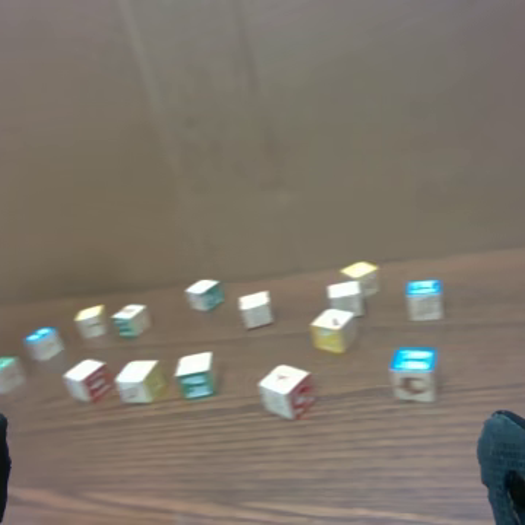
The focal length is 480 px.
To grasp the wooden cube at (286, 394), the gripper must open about 4.8 cm.
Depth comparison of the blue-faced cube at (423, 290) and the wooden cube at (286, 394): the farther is the blue-faced cube.
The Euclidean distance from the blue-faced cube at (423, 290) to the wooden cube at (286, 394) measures 18.6 cm.
